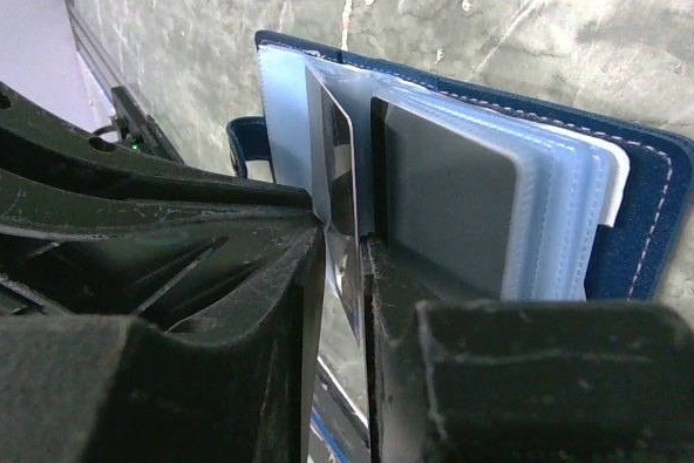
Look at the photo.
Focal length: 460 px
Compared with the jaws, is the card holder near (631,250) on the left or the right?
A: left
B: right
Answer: B: right
